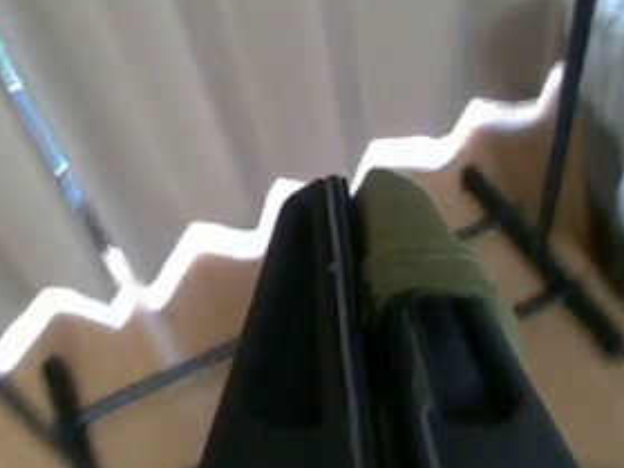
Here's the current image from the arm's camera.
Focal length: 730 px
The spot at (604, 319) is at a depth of 1020 mm.
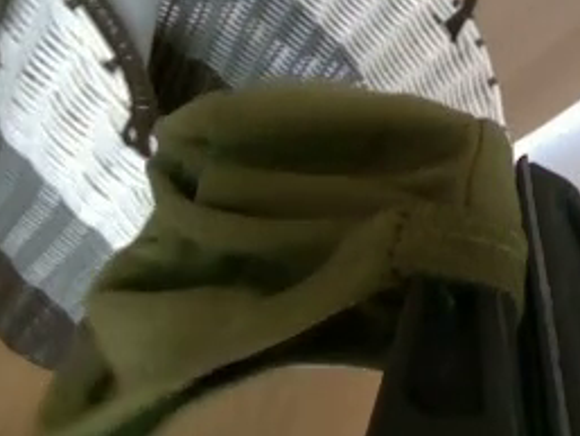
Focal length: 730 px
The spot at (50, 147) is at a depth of 501 mm.
